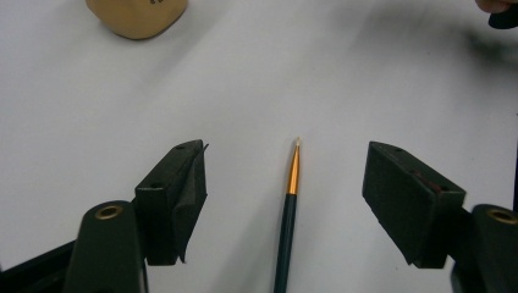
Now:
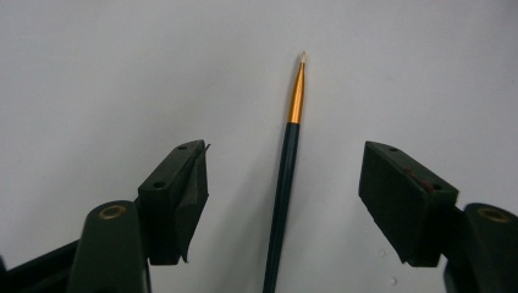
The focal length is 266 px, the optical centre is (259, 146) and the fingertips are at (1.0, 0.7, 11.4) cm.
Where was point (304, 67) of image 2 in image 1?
[299, 150]
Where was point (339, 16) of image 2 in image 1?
[325, 110]
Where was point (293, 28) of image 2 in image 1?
[289, 119]
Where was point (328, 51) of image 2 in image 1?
[318, 137]
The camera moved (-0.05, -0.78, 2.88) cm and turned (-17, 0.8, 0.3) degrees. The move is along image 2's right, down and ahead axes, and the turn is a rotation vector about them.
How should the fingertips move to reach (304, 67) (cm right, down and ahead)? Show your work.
Same point in image 1: (299, 150)
Lens distortion: small
Corrected for the turn = (299, 150) rotated by (17, -0.8, -0.3) degrees = (297, 69)
Disparity in x = 297 - 304 = -7 px, too small to triangulate
Estimated depth: about 15.6 cm
Right of the camera = (x - centre x) * depth / focal length = (304 - 259) * 15.6 / 266 = 2.6 cm
Down from the camera = (y - centre y) * depth / focal length = (67 - 146) * 15.6 / 266 = -4.6 cm
Offset = (right, down, depth) - fingertips = (2.6, -4.6, 15.6) - (1.0, 0.7, 11.4) = (1.6, -5.3, 4.2) cm
Would the fingertips close on that exact spot? no
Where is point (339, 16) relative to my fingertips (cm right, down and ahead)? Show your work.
Same point in image 1: (325, 110)
Lens distortion: small
Corrected for the turn = (325, 110) rotated by (17, -0.8, -0.3) degrees = (326, 24)
Disparity in x = 326 - 339 = -13 px
Pixels from centre = 326 - 259 = 67 px
Depth = (focal length * move right - pixels from centre * move ahead) / disparity = (266 * (-0.05) - 67 * 2.88) / (-13) = (-13.3 - 192.96) / (-13) = -206.26 / (-13) = 15.9 cm
Right of the camera = (x - centre x) * depth / focal length = (339 - 259) * 15.9 / 266 = 4.8 cm
Down from the camera = (y - centre y) * depth / focal length = (16 - 146) * 15.9 / 266 = -7.8 cm
Offset = (right, down, depth) - fingertips = (4.8, -7.8, 15.9) - (1.0, 0.7, 11.4) = (3.8, -8.5, 4.5) cm
Would the fingertips close on that exact spot? no
